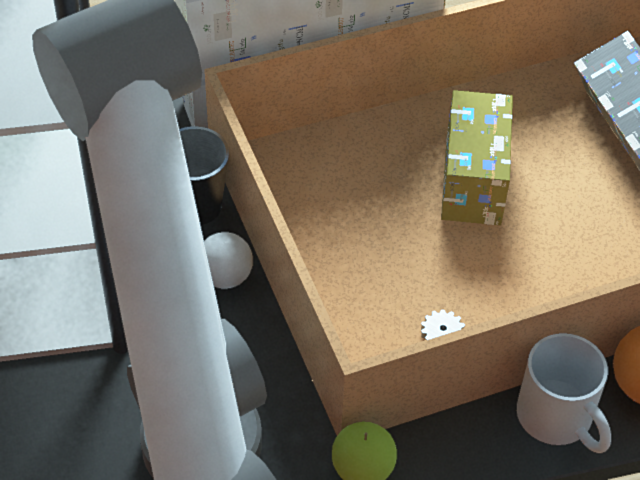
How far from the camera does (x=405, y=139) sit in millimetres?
1565

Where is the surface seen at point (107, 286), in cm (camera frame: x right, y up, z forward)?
(-19.6, -4.3, 129.8)

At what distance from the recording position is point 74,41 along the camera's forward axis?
97.1 centimetres

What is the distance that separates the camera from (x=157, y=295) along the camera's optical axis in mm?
955

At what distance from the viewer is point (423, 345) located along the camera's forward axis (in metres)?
1.256

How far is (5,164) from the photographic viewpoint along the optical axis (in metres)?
1.312

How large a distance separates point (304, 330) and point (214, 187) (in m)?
0.193

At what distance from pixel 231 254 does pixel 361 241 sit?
153 millimetres

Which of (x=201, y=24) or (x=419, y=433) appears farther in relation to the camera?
(x=201, y=24)

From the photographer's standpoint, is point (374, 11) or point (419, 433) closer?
point (419, 433)

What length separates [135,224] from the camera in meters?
0.965

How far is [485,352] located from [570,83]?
0.455 metres

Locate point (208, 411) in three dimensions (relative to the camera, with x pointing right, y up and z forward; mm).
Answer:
(-75, -115, 944)

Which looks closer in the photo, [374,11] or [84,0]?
[84,0]

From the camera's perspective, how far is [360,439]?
1.270 meters

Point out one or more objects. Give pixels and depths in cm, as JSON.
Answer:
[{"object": "mug", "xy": [565, 377], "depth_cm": 136.6}]

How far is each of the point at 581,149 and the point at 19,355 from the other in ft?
2.132

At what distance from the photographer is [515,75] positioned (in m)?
1.630
